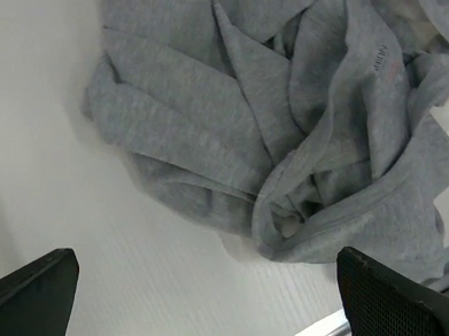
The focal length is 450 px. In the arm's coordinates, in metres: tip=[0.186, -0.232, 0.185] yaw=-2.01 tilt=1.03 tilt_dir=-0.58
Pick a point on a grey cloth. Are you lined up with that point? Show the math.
Grey cloth: pixel (266, 102)
Spot straight below the gripper: (152, 263)
Error right in the image: about 0.073 m
Error up in the image: about 0.108 m
Image right, in the arm's axes = (cos(yaw), sin(yaw)) = (cos(-2.01), sin(-2.01)) = (-0.425, -0.905)
Image up, in the arm's axes = (-sin(yaw), cos(yaw)) = (0.905, -0.425)
Move = error right * image right + error up * image up = 0.073 * (-0.425, -0.905) + 0.108 * (0.905, -0.425) = (0.067, -0.112) m
Goal = tip + move = (0.186, -0.232) + (0.067, -0.112) = (0.253, -0.344) m
Distance to move = sqrt(0.067^2 + (-0.112)^2) = 0.131 m
Lined up (within 0.02 m)? 0.131 >= 0.02, so no
